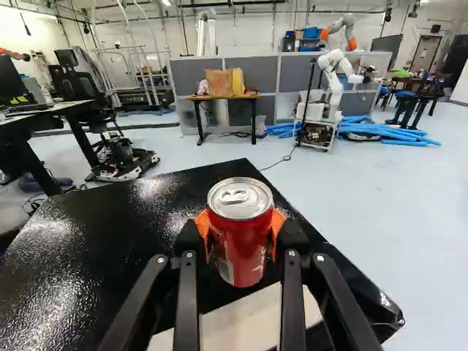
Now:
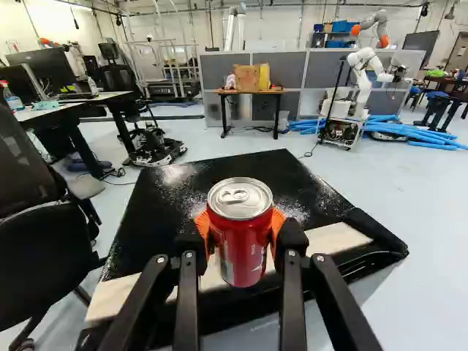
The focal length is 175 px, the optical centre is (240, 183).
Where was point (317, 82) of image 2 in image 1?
[290, 85]
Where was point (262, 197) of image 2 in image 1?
moved
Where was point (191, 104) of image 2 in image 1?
[166, 112]
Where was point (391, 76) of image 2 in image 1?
[361, 77]
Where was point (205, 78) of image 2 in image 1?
[177, 84]
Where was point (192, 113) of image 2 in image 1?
[167, 121]
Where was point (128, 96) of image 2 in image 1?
[90, 106]
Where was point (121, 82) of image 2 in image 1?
[83, 91]
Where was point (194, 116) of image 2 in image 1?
[169, 124]
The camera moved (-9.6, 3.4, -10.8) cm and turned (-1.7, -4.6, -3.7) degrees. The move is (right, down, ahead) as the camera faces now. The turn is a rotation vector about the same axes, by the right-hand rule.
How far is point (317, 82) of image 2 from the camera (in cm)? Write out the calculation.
In image 1: (290, 85)
Lens distortion: small
Without the rotation = (290, 85) rotated by (1.7, 4.6, 3.7) degrees = (313, 79)
Parallax in x = 313 - 317 = -4 px, too small to triangulate
Depth by eye ~ 269.1 cm
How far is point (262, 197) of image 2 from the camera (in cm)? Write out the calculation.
In image 1: it moved, so can't triangulate
Depth by eye ~ 14.7 cm
